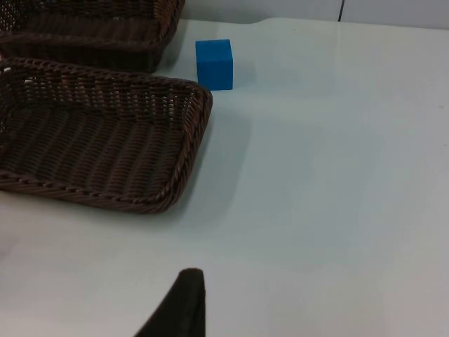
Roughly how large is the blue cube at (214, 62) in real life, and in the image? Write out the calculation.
Actual span ≈ 6.7 cm
Edges: (213, 40), (216, 90)
Apparent span = √((216 − 213)² + (90 − 40)²) = 50 px
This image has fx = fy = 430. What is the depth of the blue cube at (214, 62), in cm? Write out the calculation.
Distance = focal length × actual span ÷ apparent span = 430 × 6.7 ÷ 50 = 57.6 cm
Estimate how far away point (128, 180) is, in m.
0.480
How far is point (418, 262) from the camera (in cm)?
42.8
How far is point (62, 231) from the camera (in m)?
0.454
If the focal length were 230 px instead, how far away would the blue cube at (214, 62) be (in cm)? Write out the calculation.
Distance = focal length × actual span ÷ apparent span = 230 × 6.7 ÷ 50 = 30.8 cm
